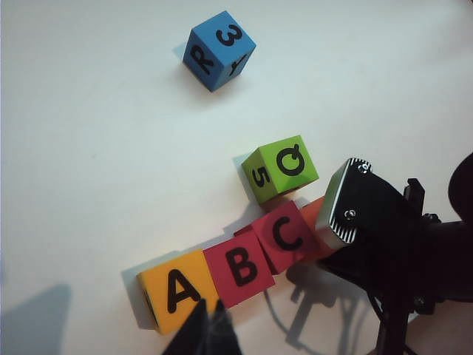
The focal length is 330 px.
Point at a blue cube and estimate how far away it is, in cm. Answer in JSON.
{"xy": [218, 50], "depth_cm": 34.1}
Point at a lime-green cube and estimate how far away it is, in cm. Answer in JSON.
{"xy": [281, 168], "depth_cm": 32.7}
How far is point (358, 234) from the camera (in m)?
0.24
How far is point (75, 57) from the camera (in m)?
0.34
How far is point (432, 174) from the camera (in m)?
0.47
